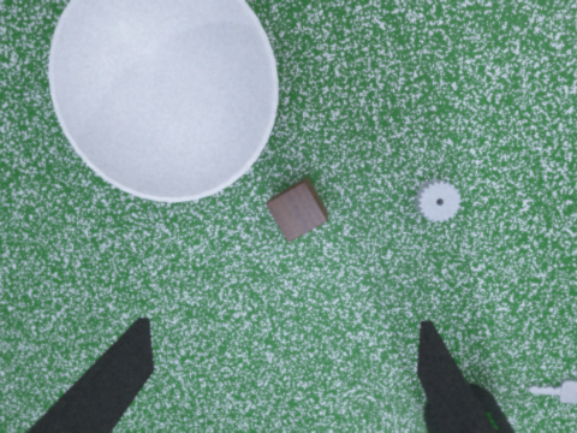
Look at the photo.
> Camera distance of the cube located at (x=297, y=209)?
roughly 280 millimeters
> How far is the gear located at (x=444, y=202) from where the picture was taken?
roughly 282 millimeters
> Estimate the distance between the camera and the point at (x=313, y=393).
roughly 348 millimeters
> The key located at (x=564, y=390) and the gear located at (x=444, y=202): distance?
roughly 206 millimeters
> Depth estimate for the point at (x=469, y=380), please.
roughly 329 millimeters
